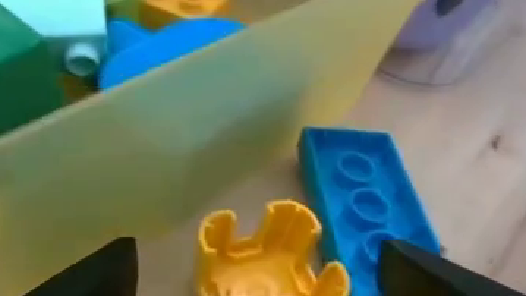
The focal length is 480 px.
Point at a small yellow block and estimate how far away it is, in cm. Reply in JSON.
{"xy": [264, 277], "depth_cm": 12.6}
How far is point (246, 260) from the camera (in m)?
0.128
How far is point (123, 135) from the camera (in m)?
0.089
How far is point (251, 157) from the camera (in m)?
0.152
